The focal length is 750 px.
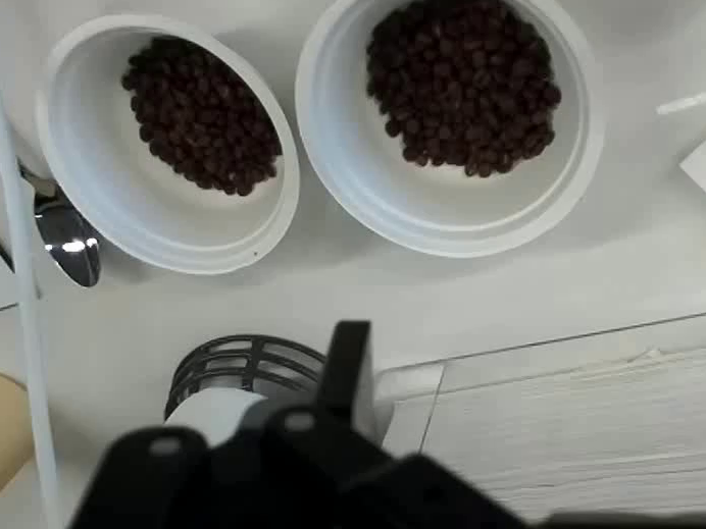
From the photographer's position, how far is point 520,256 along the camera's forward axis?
0.448m

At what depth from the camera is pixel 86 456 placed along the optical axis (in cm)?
67.1

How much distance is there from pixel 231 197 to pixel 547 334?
0.217 m

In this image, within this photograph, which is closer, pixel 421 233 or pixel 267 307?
pixel 421 233

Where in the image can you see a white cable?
[1,127]

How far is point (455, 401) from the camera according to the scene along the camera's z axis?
49.2 centimetres

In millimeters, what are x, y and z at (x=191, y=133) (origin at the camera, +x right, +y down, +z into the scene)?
(-90, -74, 433)

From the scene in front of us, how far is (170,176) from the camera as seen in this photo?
46.3cm

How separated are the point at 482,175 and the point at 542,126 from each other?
44mm

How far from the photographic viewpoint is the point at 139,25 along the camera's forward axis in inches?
14.77

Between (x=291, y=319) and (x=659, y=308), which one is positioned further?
(x=291, y=319)

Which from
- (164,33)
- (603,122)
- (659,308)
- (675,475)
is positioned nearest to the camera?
(603,122)

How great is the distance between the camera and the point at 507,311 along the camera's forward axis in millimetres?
474

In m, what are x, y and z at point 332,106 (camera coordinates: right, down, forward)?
(-0.010, -0.082, 0.391)

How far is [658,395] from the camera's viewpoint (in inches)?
16.87

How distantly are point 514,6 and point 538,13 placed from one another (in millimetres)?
25

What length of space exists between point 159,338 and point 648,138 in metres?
0.369

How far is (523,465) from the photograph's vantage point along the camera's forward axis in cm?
42.4
